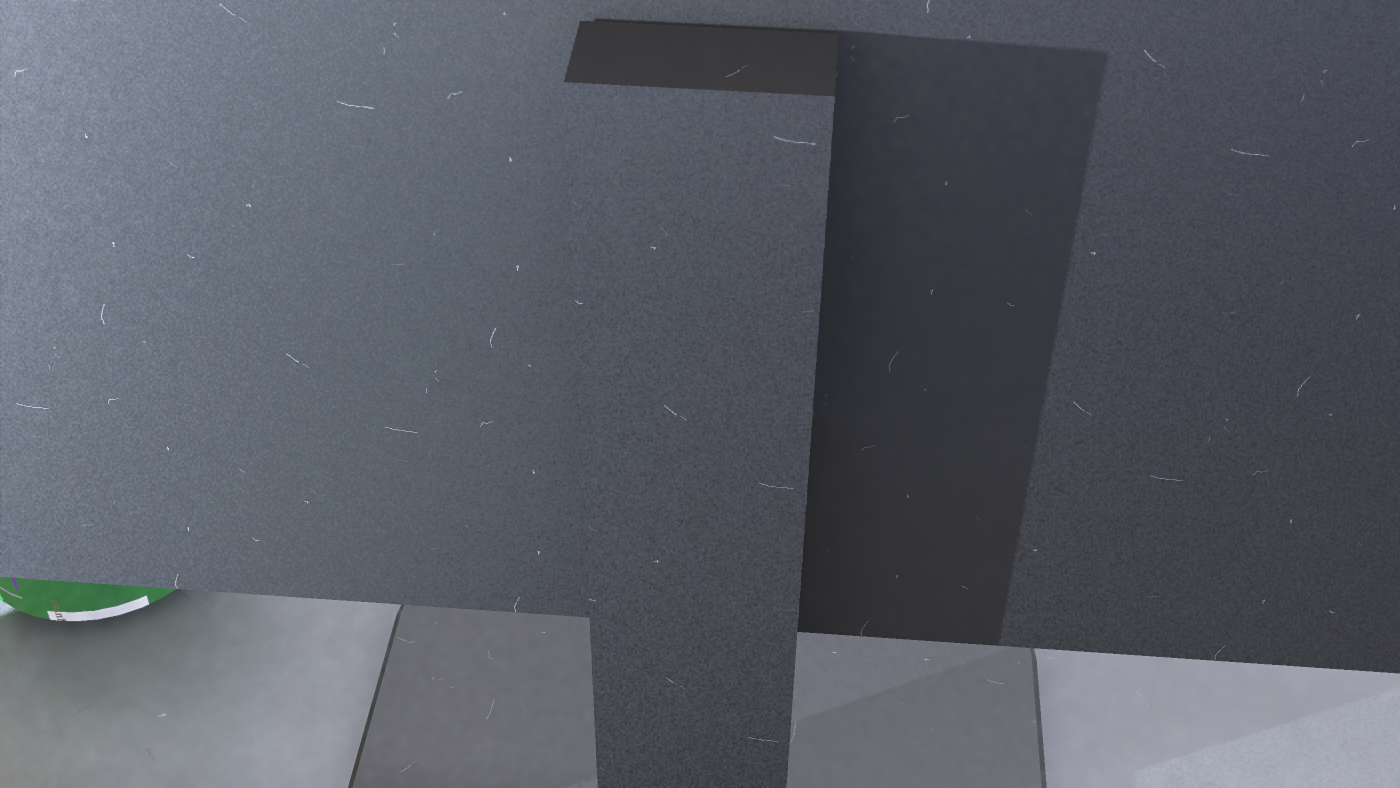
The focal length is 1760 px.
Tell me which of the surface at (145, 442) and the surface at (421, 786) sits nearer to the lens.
the surface at (145, 442)
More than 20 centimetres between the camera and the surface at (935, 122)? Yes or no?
yes
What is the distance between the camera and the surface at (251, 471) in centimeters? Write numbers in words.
forty-eight centimetres
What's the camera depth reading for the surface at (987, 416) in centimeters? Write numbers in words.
forty-four centimetres
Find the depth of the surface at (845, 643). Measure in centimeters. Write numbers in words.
sixty centimetres
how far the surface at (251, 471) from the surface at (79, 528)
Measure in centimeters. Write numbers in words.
six centimetres
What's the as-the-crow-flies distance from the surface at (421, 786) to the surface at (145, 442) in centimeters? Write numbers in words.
fifteen centimetres
